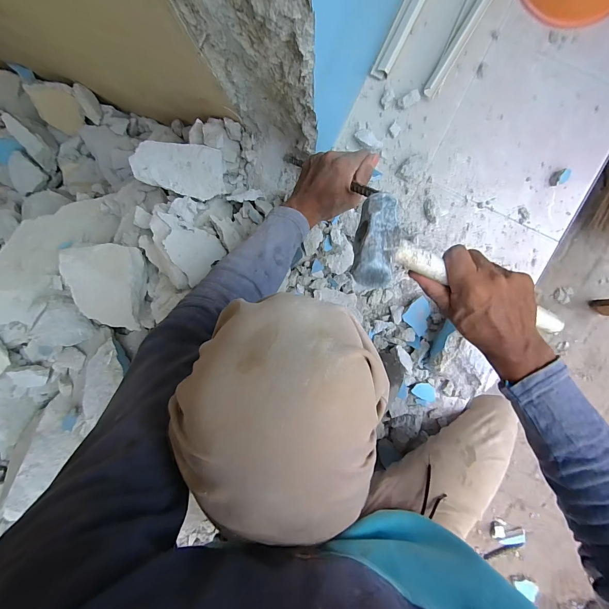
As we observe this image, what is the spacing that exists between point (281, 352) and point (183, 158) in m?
0.531

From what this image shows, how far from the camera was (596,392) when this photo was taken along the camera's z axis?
122.0 cm

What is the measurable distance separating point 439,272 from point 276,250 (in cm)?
20.5

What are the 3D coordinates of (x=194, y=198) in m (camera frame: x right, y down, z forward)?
(-0.200, -0.193, 0.574)

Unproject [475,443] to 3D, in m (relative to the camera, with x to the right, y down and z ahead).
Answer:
(0.316, 0.256, 0.583)

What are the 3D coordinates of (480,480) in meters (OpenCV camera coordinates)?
(0.305, 0.305, 0.547)

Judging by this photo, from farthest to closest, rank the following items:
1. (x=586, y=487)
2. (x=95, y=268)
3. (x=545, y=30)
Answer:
(x=545, y=30) → (x=95, y=268) → (x=586, y=487)

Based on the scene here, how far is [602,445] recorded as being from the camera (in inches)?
11.93

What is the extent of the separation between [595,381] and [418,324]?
3.535 feet

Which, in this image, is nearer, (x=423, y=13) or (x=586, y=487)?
(x=586, y=487)

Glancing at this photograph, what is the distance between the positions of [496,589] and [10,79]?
72.43 inches

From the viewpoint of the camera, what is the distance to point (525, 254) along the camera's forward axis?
2.136 ft

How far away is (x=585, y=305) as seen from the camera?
1.204m

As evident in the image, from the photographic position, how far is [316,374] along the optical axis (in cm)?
16.4

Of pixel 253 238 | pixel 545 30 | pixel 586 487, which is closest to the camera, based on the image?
pixel 586 487

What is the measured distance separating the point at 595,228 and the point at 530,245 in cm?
79.9

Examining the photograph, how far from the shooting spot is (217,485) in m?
0.182

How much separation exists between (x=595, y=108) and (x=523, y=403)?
67.9cm

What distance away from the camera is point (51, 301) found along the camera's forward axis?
0.627 meters

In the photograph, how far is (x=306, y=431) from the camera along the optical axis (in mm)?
157

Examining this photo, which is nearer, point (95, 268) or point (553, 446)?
point (553, 446)

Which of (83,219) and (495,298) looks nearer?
(495,298)

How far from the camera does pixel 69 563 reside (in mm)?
143
